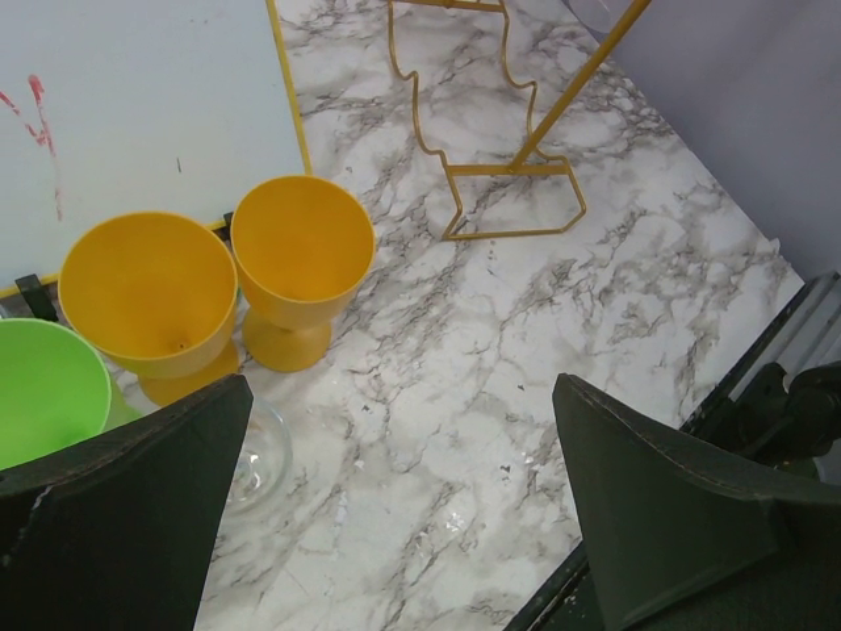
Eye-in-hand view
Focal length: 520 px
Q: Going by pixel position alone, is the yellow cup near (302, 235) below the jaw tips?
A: no
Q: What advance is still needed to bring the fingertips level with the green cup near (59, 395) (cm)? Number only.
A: 7.8
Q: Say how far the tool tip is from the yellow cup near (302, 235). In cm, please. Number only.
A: 23.2
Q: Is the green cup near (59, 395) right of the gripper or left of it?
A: left
